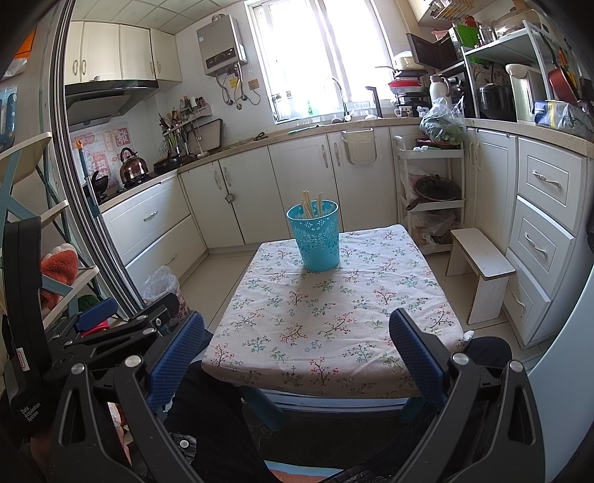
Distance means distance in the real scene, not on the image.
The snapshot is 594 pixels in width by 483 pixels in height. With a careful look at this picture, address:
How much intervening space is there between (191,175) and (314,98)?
1.136 metres

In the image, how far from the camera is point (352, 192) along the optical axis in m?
1.331

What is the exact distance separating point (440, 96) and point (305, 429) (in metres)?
1.704

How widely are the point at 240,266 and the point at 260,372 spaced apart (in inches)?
49.32

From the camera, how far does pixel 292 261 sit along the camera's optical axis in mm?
669

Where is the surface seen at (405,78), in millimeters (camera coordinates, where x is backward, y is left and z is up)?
(-1106, -734, 1164)

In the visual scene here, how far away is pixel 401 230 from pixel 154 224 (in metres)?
1.391

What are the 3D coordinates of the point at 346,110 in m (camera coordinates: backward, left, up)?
(-1.416, -0.351, 1.002)

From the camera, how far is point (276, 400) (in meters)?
0.679

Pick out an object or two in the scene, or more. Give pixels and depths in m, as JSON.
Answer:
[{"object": "table", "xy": [327, 320], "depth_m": 0.442}, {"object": "holder", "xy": [315, 235], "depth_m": 0.538}, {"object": "white step stool", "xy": [481, 267], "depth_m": 0.644}]

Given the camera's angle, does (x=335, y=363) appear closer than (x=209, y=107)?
Yes

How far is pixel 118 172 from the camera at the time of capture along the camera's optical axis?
135.4 centimetres

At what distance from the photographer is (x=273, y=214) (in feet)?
4.983

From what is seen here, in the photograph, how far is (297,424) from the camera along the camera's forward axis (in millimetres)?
587

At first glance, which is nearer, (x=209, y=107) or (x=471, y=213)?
(x=471, y=213)

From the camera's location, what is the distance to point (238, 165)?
1380 mm

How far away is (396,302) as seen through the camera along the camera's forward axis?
1.418 ft

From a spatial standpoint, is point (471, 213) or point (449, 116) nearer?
point (449, 116)
